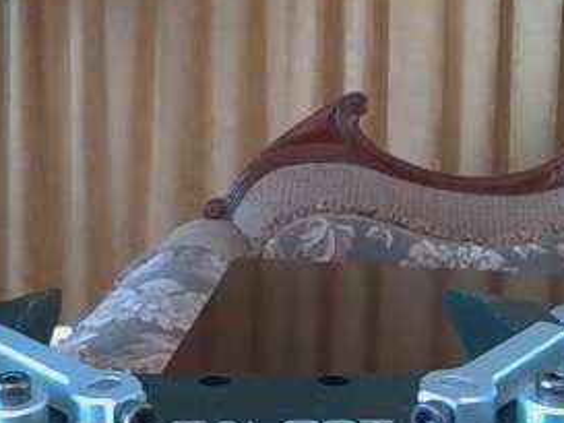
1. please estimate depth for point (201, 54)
241.9cm.
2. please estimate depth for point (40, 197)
251.6cm.
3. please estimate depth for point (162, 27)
241.1cm.
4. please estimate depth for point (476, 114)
236.6cm.
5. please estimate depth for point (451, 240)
170.4cm.
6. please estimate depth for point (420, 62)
234.3cm.
